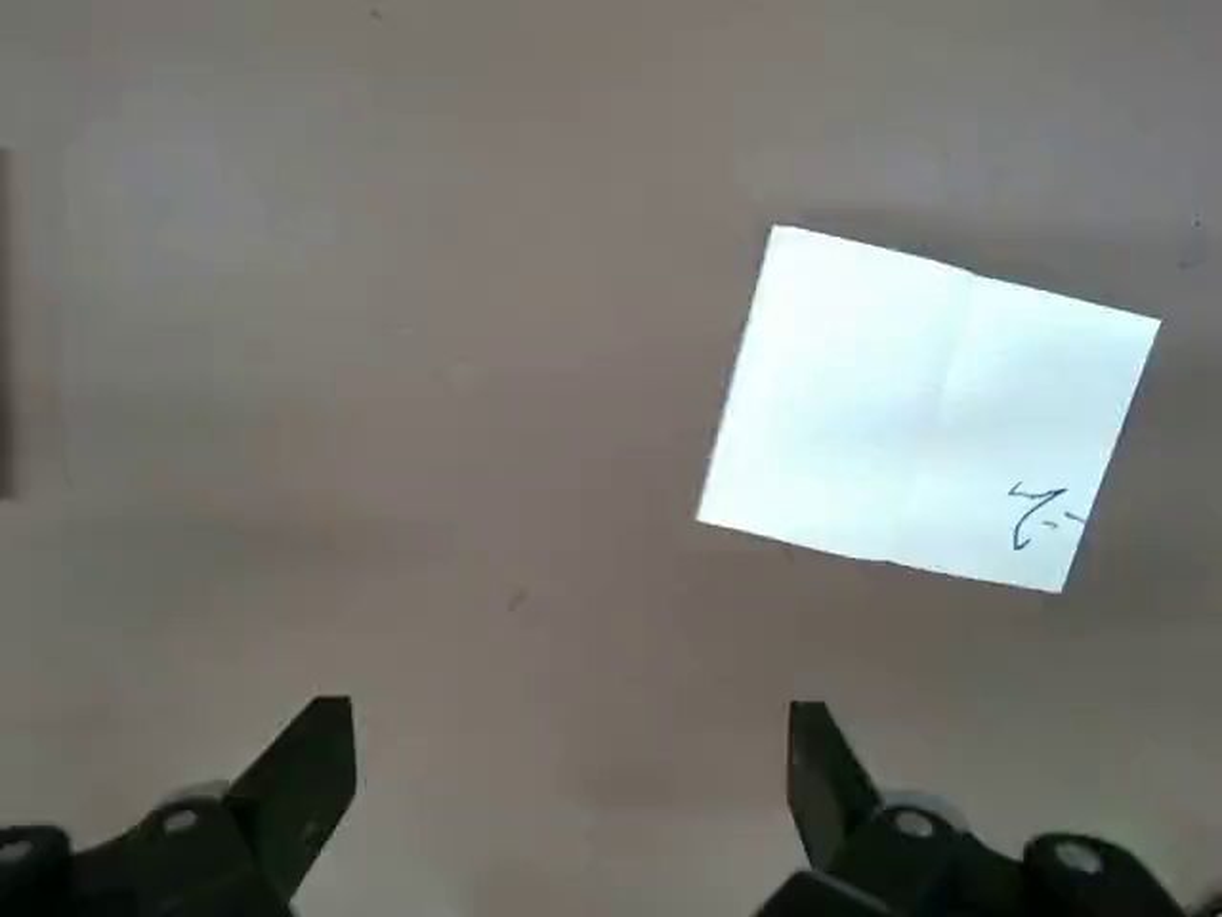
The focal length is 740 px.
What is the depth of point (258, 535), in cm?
52.9
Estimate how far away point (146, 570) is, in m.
0.531
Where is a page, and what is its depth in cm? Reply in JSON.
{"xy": [854, 323], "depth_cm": 50.3}
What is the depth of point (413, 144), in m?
0.472
